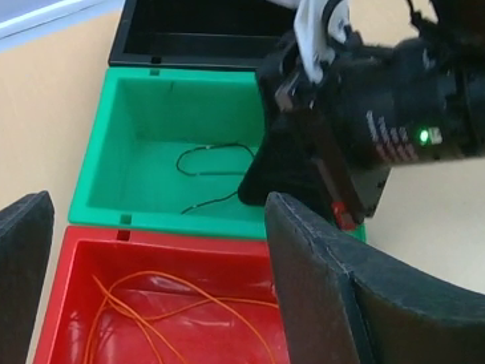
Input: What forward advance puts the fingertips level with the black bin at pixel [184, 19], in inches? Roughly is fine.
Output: About 12 in.
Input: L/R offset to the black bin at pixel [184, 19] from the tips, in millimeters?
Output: Right by 12 mm.
